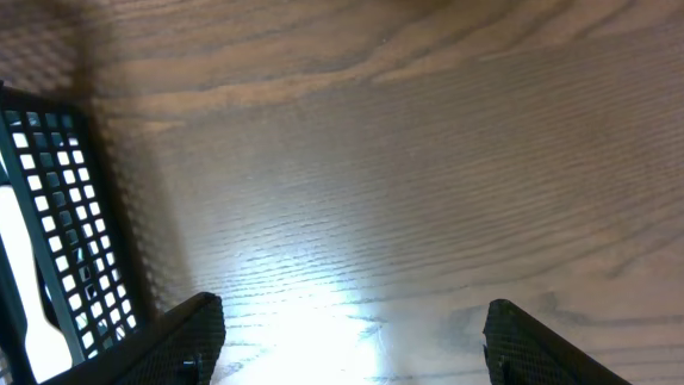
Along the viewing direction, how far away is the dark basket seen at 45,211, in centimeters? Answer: about 22.2 cm
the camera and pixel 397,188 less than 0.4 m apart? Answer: yep
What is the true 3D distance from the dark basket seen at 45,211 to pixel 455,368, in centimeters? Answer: about 30.1 cm
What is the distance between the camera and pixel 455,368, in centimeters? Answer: about 30.6 cm
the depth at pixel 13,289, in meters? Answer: about 0.297 m
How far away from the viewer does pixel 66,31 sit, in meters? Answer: about 0.274 m
